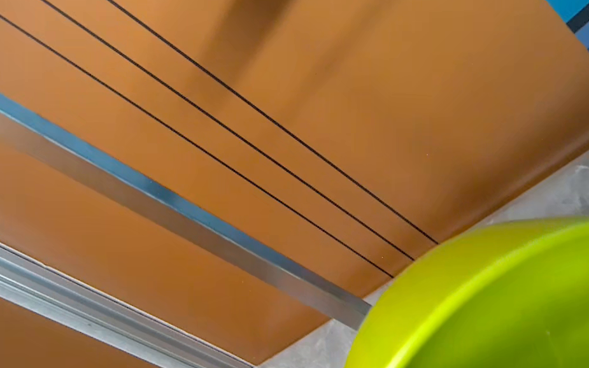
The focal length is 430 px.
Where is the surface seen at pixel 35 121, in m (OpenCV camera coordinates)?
(-0.121, -0.026, 0.220)

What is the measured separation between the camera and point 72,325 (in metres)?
0.616

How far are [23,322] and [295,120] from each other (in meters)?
0.469

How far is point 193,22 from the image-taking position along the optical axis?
0.352 metres

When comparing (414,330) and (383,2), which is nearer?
(414,330)

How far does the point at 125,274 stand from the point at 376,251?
13.46 inches

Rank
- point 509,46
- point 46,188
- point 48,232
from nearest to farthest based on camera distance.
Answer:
1. point 509,46
2. point 46,188
3. point 48,232

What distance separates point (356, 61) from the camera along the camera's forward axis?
1.117 ft

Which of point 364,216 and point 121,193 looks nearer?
point 121,193

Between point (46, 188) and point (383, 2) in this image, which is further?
point (46, 188)

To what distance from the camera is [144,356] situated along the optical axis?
64.0 cm

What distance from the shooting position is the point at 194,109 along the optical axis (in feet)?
1.321

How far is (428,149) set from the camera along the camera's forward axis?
0.373m

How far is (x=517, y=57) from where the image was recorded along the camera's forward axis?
1.017ft

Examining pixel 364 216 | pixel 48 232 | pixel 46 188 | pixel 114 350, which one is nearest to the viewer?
pixel 364 216

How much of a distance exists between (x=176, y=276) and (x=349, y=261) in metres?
0.236

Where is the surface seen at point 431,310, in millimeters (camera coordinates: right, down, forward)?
(26, 23, 78)

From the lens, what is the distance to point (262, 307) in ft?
1.896

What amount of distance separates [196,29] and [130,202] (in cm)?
16.9

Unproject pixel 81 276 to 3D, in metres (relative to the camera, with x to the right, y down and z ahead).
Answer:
(-0.288, 0.122, 0.615)

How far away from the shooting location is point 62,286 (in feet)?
2.014

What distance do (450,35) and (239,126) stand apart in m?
0.194

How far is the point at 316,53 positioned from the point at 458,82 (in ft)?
0.372
